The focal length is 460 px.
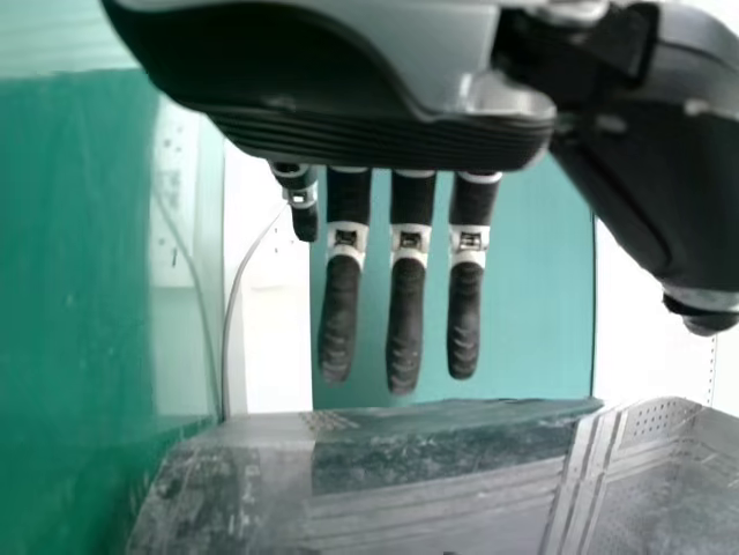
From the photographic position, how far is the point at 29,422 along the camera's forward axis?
0.318 feet

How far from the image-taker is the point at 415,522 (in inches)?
5.50

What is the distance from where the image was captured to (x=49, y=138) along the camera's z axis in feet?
0.387

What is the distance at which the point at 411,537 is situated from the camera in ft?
0.430

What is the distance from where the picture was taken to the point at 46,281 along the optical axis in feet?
0.380

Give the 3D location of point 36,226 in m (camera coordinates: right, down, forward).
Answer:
(-0.101, -0.012, 0.110)

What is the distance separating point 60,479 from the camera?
0.354ft

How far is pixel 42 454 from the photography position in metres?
0.100

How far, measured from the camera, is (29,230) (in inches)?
4.20

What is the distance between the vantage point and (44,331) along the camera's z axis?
0.368 feet
